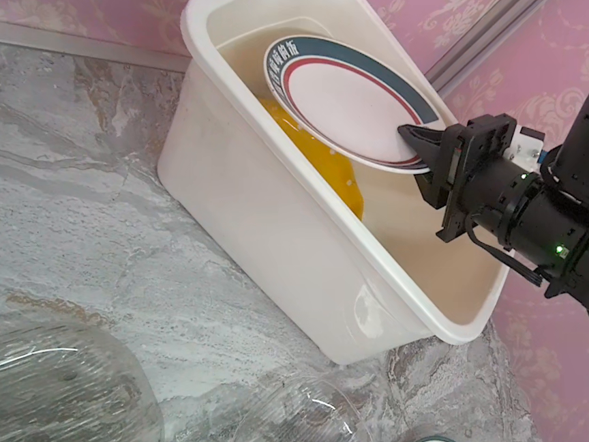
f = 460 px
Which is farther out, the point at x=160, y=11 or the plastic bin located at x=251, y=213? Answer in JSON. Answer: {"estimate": "point at x=160, y=11"}
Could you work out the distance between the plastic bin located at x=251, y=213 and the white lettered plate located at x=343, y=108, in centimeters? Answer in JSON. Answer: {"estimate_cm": 12.7}
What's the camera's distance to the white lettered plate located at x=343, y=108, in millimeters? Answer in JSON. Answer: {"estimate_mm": 448}
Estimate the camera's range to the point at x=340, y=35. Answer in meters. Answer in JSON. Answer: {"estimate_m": 0.520}
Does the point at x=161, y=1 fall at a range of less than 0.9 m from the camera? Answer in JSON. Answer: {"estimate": true}
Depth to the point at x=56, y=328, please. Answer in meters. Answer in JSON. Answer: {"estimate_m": 0.396}
